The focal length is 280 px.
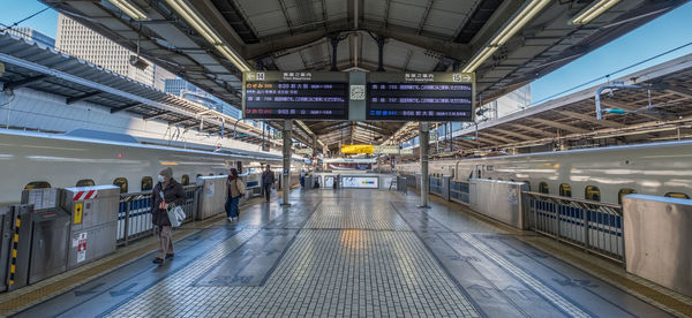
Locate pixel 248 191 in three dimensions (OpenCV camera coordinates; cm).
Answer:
(-490, 165, 1385)

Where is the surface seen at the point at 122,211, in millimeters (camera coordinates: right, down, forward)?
(-4920, 1157, 6078)

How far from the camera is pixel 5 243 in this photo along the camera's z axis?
3.90 metres

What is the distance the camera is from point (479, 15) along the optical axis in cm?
736

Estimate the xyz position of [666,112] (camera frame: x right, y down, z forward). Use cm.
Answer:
(1814, -265, 1562)

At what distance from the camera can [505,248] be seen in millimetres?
6156

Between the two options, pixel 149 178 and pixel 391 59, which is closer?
pixel 149 178

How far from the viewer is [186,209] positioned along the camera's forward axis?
8531mm

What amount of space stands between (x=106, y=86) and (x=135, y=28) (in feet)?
21.1

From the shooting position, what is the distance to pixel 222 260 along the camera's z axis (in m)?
5.20

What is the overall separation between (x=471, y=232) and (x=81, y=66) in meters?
14.3

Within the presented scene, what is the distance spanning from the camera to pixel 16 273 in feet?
13.1

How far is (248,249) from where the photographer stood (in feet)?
19.4

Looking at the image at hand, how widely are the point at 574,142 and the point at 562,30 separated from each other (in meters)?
26.3

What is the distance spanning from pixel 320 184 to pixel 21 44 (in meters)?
17.1

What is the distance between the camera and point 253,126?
992 inches

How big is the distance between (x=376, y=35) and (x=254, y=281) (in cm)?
817

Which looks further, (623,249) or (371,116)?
(371,116)

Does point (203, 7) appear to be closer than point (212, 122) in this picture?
Yes

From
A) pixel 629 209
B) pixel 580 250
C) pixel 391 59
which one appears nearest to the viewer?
pixel 629 209

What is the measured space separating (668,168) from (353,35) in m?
8.30

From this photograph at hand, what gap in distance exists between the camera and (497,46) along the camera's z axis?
6633mm

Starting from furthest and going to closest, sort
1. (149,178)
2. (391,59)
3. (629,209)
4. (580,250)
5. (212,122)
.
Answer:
1. (212,122)
2. (391,59)
3. (149,178)
4. (580,250)
5. (629,209)
